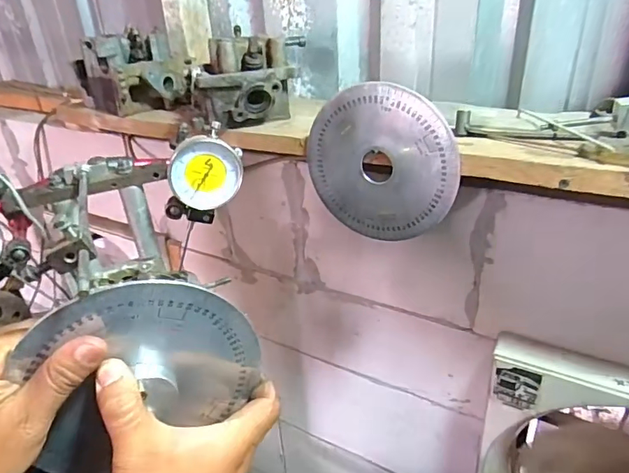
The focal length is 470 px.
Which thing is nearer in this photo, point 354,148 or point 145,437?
point 145,437

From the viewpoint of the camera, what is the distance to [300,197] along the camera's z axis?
68.5cm

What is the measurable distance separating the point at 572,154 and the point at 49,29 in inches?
43.54

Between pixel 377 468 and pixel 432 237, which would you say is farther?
pixel 377 468

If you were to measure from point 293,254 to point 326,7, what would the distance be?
1.177 feet

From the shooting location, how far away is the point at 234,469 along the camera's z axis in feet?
1.015

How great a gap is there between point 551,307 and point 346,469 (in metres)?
0.563

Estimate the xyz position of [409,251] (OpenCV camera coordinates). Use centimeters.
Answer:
(12.6, 2.0, 62.8)

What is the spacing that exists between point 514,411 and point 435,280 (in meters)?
0.183

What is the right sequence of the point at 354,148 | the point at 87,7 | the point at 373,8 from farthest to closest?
the point at 87,7
the point at 373,8
the point at 354,148

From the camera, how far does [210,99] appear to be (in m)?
0.561

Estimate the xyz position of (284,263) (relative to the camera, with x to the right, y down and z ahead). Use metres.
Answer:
(-0.047, 0.043, 0.757)

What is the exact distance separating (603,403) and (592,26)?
1.352 ft

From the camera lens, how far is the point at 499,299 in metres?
0.582

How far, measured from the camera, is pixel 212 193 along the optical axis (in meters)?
0.380

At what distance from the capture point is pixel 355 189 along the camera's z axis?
51.5 cm

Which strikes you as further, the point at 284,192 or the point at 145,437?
the point at 284,192

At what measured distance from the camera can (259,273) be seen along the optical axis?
2.633 ft

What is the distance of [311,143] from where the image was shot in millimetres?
518

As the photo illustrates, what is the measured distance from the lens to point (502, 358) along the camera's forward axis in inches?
21.94

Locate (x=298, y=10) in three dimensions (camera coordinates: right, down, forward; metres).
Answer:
(-0.023, -0.329, 0.690)

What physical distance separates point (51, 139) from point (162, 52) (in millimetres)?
439

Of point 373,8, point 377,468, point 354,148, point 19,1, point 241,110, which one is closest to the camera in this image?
point 354,148
